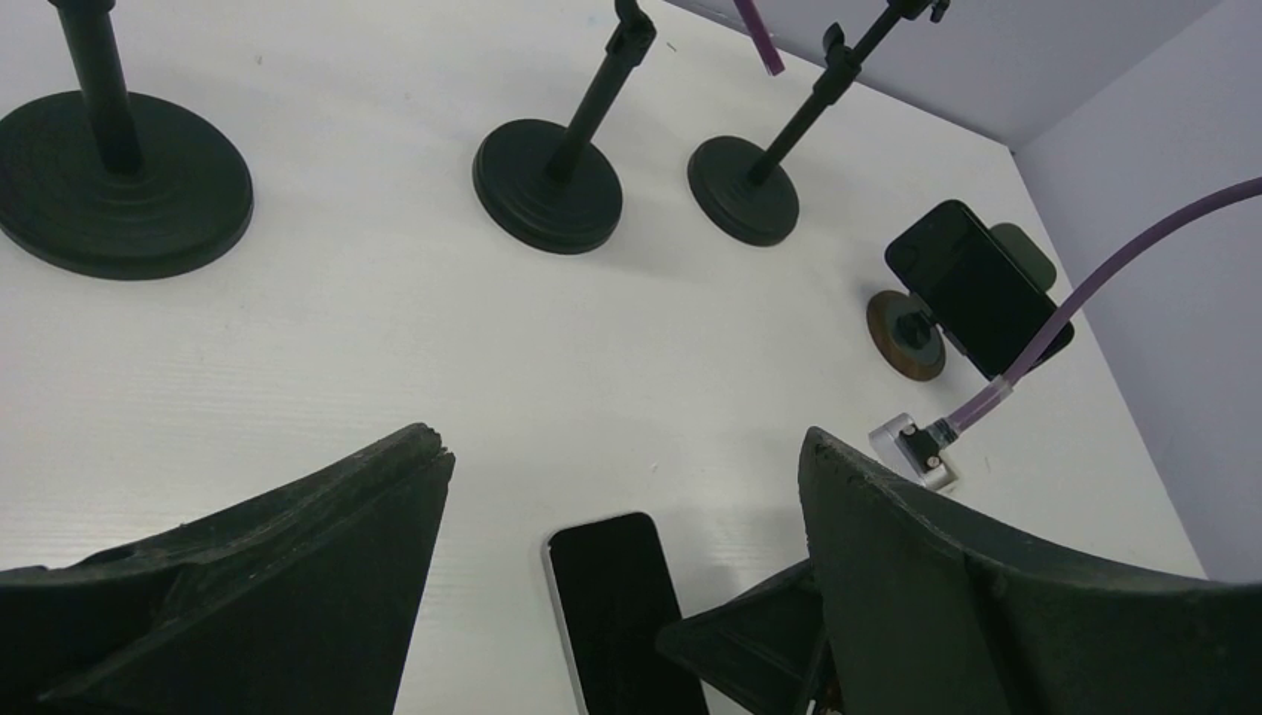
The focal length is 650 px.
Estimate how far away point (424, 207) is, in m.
0.422
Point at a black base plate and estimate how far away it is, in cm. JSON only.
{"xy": [558, 216], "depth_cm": 45.1}
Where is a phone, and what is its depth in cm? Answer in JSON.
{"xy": [610, 584], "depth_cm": 36.3}
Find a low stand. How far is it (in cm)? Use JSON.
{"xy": [545, 178], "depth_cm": 45.8}
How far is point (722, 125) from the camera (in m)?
0.614
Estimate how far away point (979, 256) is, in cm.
51.5
